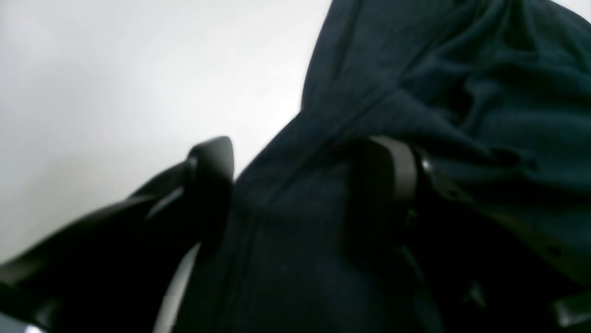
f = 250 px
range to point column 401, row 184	7.7 centimeters
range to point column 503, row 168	12.0 centimeters
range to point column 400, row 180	7.7 centimeters
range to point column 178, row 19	14.8 centimeters
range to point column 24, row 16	14.0 centimeters
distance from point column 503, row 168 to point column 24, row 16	27.2 centimeters
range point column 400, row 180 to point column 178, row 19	15.6 centimeters
